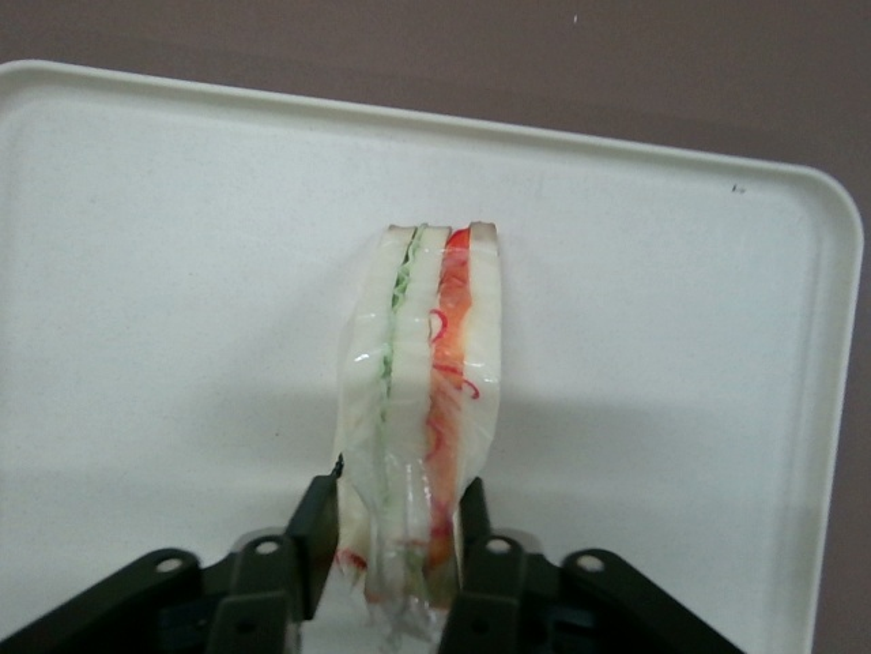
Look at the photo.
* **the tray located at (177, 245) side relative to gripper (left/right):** Left
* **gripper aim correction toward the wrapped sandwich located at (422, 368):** 0.01 metres to the right, then 0.04 metres up
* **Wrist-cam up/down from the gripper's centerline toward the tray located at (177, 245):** Up
